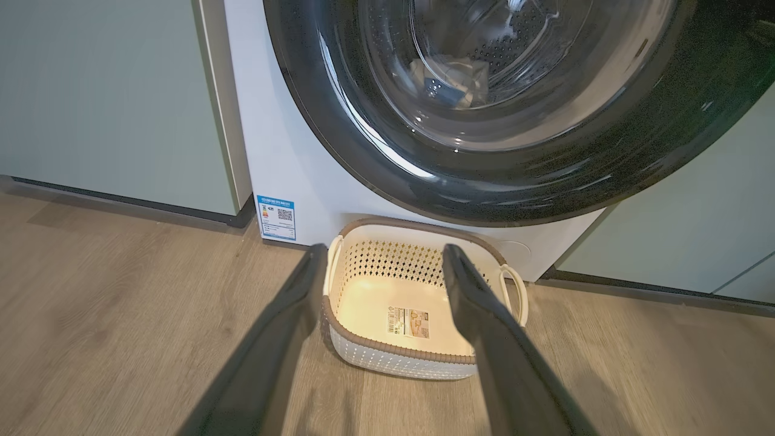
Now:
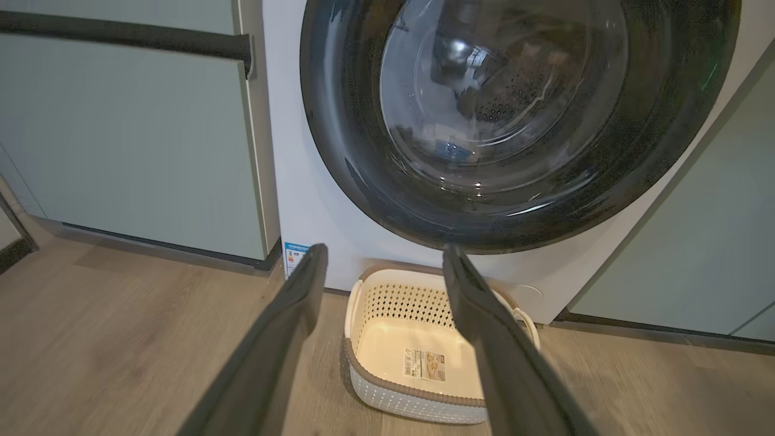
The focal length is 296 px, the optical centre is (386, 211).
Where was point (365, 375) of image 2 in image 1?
[345, 333]
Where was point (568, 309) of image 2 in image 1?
[555, 266]
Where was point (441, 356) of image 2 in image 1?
[425, 313]
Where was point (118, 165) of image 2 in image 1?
[59, 107]
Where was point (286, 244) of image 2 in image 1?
[258, 198]
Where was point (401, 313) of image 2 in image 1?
[384, 272]
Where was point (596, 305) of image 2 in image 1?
[585, 263]
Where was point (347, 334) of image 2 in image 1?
[326, 291]
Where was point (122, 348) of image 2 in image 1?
[84, 310]
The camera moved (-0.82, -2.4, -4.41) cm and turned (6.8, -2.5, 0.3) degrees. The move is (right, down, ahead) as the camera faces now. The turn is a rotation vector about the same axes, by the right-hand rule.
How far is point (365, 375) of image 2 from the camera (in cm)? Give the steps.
Same point in image 1: (345, 333)
Lens distortion: small
With the camera's turn undone = (345, 333) rotated by (-6.8, 2.5, -0.3) degrees = (357, 376)
Shift in x = 357 - 365 = -8 px, too small to triangulate
Estimated depth ≈ 38.8 cm
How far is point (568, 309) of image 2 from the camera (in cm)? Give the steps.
Same point in image 1: (555, 266)
Lens distortion: small
With the camera's turn undone = (555, 266) rotated by (-6.8, 2.5, -0.3) degrees = (578, 304)
Shift in x = 578 - 568 = 10 px
Pixels from centre = 578 - 386 = 192 px
Depth = (focal length · move right - pixels from centre · move ahead) / shift = (296 · (-0.82) - 192 · (-4.41)) / 10 = (-242.72 - (-846.72)) / 10 = 604 / 10 = 60.4 cm
